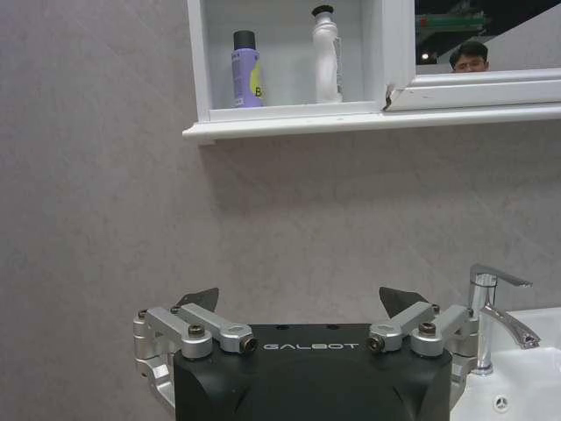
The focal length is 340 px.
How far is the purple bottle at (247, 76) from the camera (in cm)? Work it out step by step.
Real size ≈ 11.5 cm
Edges: (244, 31), (249, 107)
Apparent size = sqrt((249 - 244)^2 + (107 - 31)^2) = 76 px
Depth = focal length * real size / apparent size = 340 * 11.5 / 76 = 51.4 cm
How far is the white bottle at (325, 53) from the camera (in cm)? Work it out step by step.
Real size ≈ 3.7 cm
Edges: (315, 54), (340, 53)
Apparent size = sqrt((340 - 315)^2 + (54 - 53)^2) = 25 px
Depth = focal length * real size / apparent size = 340 * 3.7 / 25 = 50.3 cm
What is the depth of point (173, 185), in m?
0.601
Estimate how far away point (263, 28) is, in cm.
57.6
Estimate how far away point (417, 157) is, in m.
0.623
